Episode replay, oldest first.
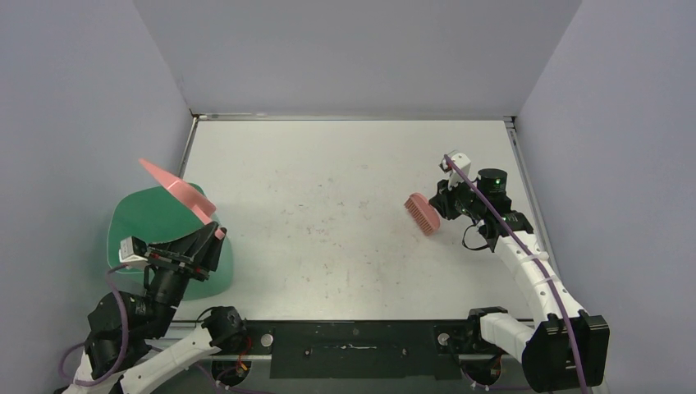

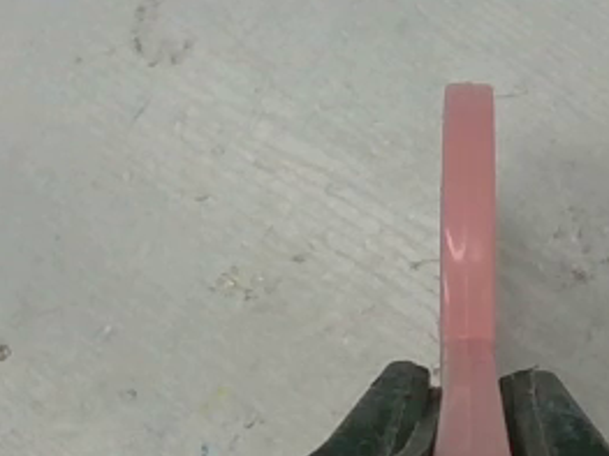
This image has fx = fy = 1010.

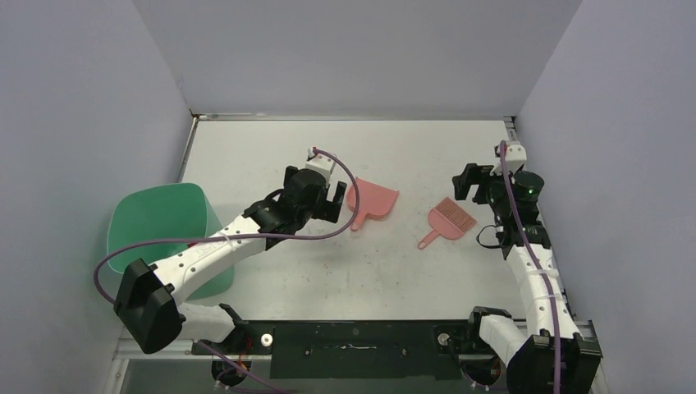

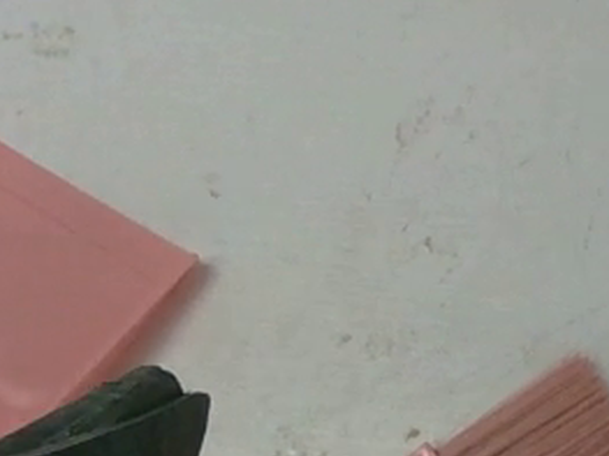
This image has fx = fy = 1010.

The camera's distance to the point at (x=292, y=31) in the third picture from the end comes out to 33 centimetres.
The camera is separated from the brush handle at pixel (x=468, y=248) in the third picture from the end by 17 centimetres.
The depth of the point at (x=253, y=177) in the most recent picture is 42 centimetres.
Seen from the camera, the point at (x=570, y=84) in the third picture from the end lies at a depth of 31 centimetres.
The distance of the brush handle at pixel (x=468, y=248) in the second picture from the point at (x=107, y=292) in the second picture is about 18 centimetres.
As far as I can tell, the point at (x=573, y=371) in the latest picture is 35 centimetres from the camera.
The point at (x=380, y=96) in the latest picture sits 42 centimetres from the camera.
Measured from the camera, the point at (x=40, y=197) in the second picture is 34 centimetres away.
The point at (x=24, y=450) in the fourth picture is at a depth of 11 centimetres.
